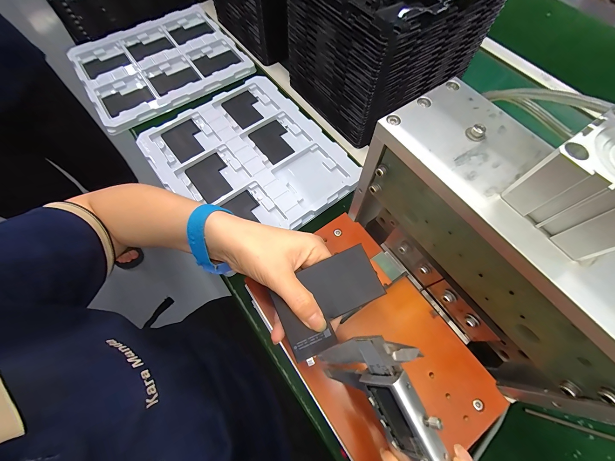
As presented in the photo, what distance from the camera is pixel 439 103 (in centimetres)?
18.9

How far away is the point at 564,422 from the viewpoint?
31.0cm

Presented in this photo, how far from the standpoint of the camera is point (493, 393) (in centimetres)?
23.0

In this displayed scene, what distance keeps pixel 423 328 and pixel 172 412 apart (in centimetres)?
23.0

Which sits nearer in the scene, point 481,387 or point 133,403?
point 133,403

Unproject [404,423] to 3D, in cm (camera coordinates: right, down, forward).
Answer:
(5.5, 11.0, 14.8)

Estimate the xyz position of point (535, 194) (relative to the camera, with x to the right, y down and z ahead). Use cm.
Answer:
(12.2, -1.9, 14.0)

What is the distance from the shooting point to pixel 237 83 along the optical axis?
1.765 ft

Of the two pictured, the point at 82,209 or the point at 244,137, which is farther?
the point at 244,137

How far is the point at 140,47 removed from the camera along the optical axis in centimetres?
60.3

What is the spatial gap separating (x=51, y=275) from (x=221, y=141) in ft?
1.064

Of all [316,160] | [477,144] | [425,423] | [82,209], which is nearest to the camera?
[425,423]

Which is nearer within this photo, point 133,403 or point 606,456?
point 133,403

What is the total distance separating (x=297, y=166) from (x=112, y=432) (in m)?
0.388

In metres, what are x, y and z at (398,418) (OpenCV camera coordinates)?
(0.052, 0.108, 0.150)

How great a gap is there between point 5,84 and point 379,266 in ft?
2.372

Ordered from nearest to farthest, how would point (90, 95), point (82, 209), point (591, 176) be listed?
point (591, 176) → point (82, 209) → point (90, 95)

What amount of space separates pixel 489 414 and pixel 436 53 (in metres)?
0.464

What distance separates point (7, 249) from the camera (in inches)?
8.29

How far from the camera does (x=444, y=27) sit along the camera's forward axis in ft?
1.188

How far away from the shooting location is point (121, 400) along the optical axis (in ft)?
0.613

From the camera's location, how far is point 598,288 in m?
0.138

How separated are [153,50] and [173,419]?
2.364ft
